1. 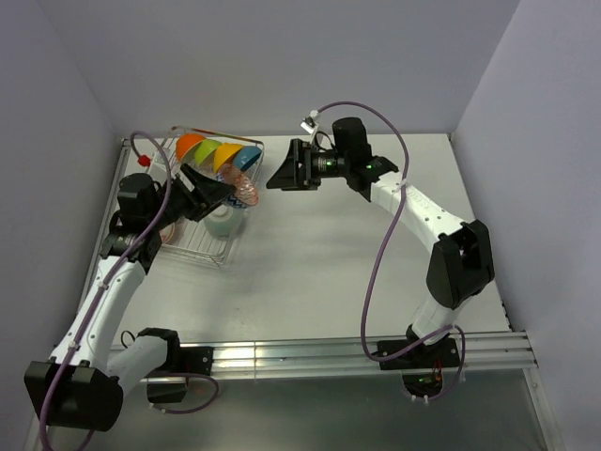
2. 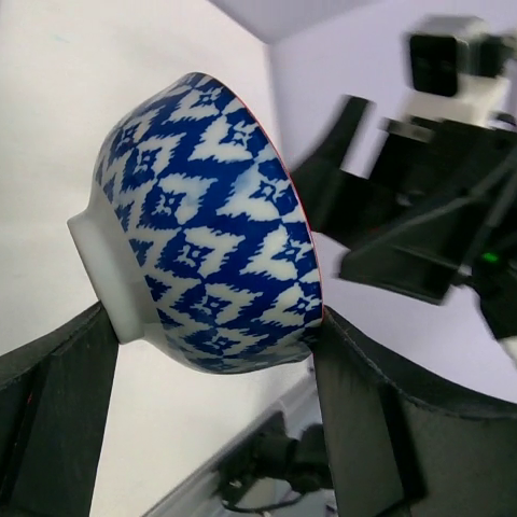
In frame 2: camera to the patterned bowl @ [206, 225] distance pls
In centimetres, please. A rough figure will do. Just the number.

11

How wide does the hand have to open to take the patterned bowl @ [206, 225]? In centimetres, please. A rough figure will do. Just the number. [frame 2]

7

